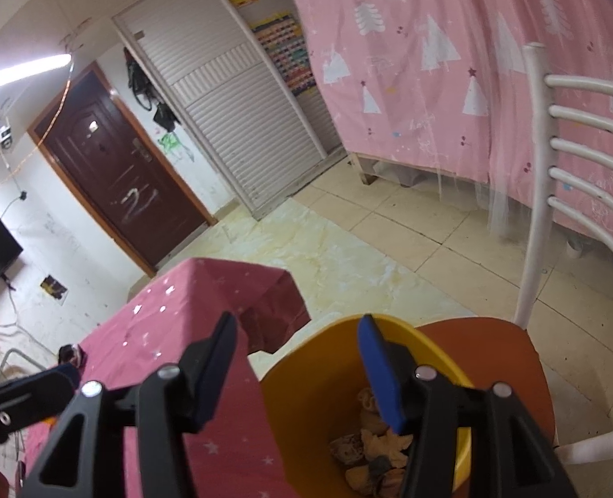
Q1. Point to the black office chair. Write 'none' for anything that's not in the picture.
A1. none

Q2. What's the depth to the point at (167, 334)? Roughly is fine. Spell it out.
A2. Twenty-five centimetres

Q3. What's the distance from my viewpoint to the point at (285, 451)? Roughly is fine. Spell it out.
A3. Twenty-eight centimetres

